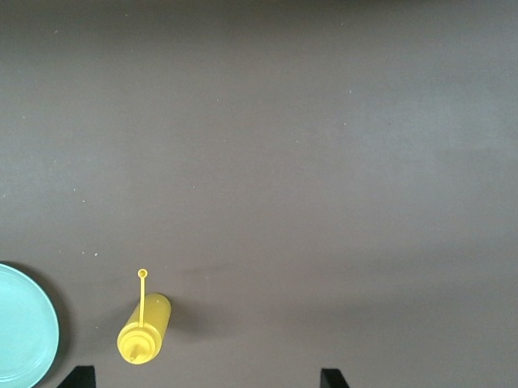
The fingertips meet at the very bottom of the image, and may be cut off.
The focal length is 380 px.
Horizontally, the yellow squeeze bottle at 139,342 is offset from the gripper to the left.
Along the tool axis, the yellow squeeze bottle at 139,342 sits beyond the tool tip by 234 mm.
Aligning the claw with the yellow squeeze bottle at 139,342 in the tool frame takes 91 mm left and 78 mm down.
